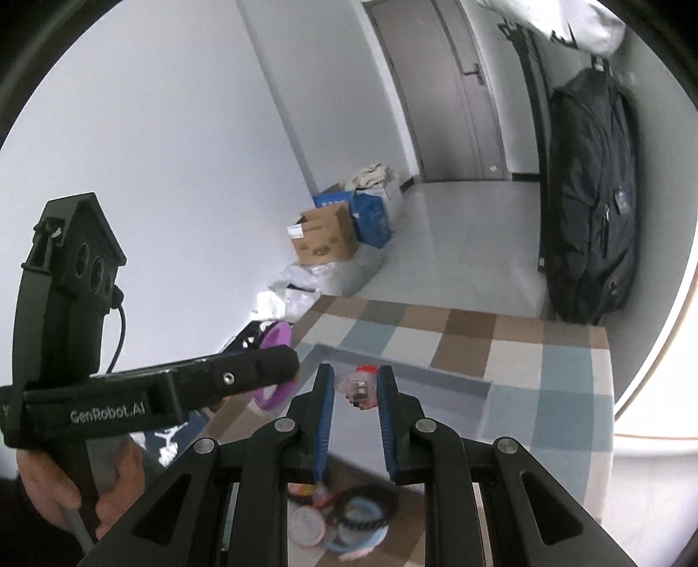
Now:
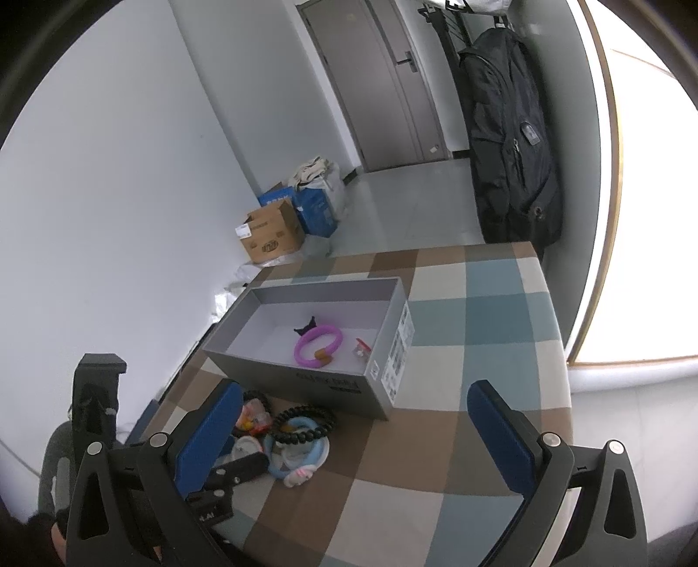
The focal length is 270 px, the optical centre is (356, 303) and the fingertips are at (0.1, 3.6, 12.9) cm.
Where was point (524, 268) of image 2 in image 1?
[597, 362]
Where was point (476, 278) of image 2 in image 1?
[551, 366]
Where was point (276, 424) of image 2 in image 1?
[337, 504]
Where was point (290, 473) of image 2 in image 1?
[345, 551]
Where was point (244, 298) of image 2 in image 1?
[310, 353]
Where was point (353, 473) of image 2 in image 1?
[407, 554]
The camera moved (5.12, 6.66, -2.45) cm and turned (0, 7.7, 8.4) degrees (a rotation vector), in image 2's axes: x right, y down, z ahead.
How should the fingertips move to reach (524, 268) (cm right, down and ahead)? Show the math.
Match in image 1: (597, 362)
Lens distortion: too large to triangulate
Depth by eye ≈ 25.9 cm
Right of the camera ≈ 18.9 cm
Down from the camera ≈ -3.9 cm
Offset = (right, down, depth) − fingertips = (18.9, -3.9, 25.9) − (0.1, 3.6, 12.9) = (18.8, -7.5, 13.0) cm
Would closing now pinch that exact spot? no
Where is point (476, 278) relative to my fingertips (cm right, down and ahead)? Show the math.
Match in image 1: (551, 366)
Lens distortion: too large to triangulate
Depth by eye ≈ 27.8 cm
Right of the camera ≈ 13.3 cm
Down from the camera ≈ -2.7 cm
Offset = (right, down, depth) − fingertips = (13.3, -2.7, 27.8) − (0.1, 3.6, 12.9) = (13.2, -6.3, 14.9) cm
Would closing now pinch that exact spot? no
